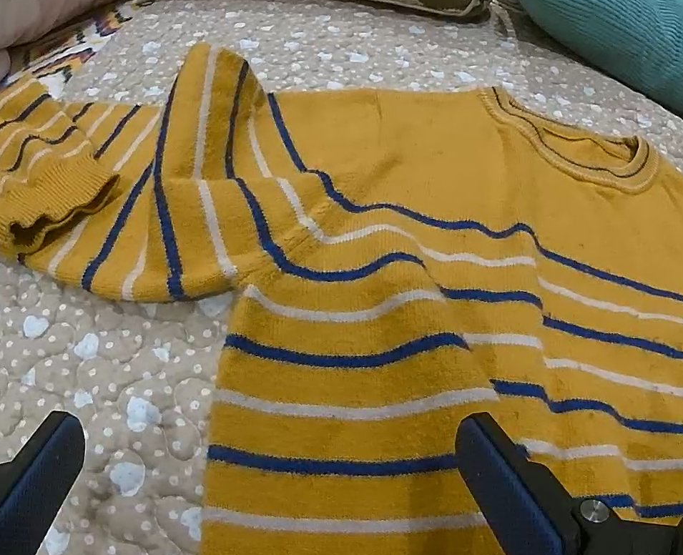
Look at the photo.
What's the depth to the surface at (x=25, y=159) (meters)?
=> 0.207m or so.
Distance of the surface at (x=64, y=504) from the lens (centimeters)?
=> 12.5cm or so.
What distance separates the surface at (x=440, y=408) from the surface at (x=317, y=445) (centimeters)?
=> Roughly 4.5cm in a straight line.
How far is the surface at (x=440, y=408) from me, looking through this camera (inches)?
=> Roughly 5.8in.
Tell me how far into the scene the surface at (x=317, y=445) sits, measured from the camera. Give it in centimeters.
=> 14.9cm from the camera.
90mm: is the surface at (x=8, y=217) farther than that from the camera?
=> Yes.
